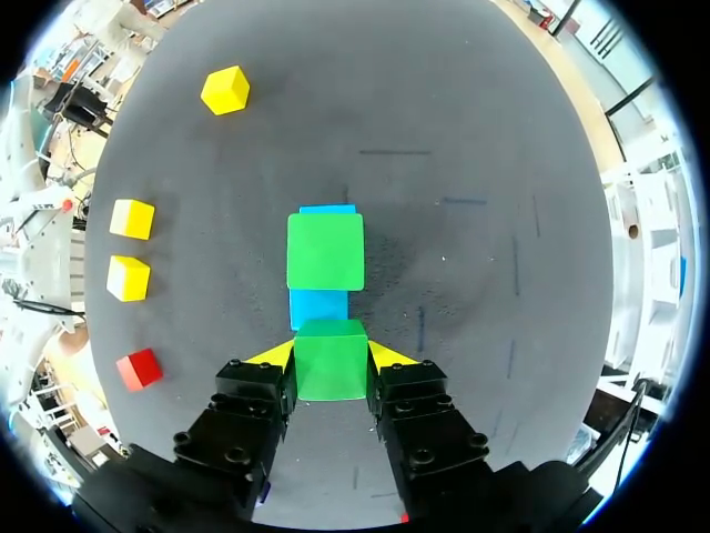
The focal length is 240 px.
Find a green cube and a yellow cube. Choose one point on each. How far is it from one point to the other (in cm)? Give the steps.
Green cube: at (326, 243), depth ≈ 9.0 cm
Yellow cube: at (225, 91), depth ≈ 13.3 cm
Gap across the image ≈ 15.1 cm
Depth gap = 13.3 - 9.0 = 4.3 cm
Straight-line distance = sqrt(gap across the image^2 + depth gap^2) = sqrt(15.1^2 + 4.3^2) = 15.7 cm
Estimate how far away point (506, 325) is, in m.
0.137
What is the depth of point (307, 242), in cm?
9.0
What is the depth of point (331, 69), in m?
0.158
